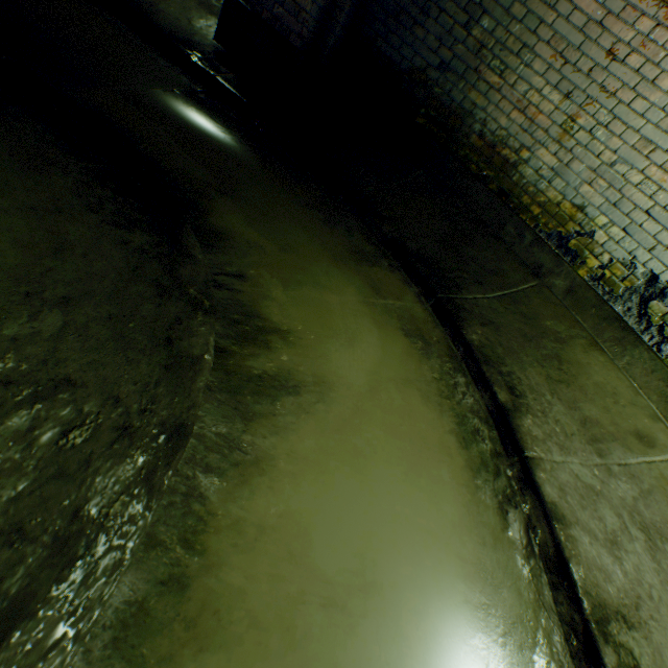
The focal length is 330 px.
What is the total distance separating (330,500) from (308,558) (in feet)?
0.64

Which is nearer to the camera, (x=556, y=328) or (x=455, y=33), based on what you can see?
(x=556, y=328)

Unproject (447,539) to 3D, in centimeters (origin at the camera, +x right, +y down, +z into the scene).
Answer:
(45, 81, 133)

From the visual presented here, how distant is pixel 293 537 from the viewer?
3.34 feet

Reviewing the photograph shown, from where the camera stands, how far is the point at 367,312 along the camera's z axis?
206 cm

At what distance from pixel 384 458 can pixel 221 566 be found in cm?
74

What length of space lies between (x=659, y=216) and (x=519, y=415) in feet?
7.38

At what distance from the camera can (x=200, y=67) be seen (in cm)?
280

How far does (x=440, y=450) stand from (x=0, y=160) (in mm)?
2030

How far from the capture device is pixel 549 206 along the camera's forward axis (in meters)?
3.29

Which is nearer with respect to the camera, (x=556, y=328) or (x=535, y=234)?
(x=556, y=328)

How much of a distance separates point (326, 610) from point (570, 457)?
5.85ft

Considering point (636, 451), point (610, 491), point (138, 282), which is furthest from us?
point (636, 451)

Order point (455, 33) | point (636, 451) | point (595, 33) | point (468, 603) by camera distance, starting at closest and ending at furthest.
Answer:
point (468, 603) → point (636, 451) → point (595, 33) → point (455, 33)

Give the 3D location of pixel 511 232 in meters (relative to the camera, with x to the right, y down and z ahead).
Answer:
(1.84, -1.05, 3.45)

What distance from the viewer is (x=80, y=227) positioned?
111 cm

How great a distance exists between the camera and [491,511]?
156 centimetres

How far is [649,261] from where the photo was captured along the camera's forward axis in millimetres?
2770

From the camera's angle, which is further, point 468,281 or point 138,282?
point 468,281

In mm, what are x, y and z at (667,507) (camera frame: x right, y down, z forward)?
(1955, 1019, 1958)

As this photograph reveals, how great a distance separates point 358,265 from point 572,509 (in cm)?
186

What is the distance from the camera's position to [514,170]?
3.42 metres

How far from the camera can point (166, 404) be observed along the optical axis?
3.03ft
